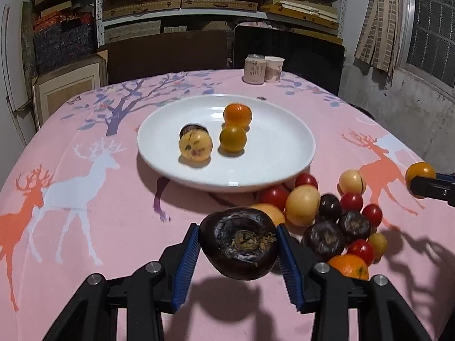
In a swap of the small orange @ column 351, row 266 and the dark chestnut-coloured fruit @ column 237, row 239, is the dark chestnut-coloured fruit @ column 237, row 239's trip across the image toward the right or left?
Answer: Right.
If the small orange @ column 351, row 266 slid into the dark chestnut-coloured fruit @ column 237, row 239, which way would the dark chestnut-coloured fruit @ column 237, row 239 get knocked from the camera's view, right or left?
Answer: Left.
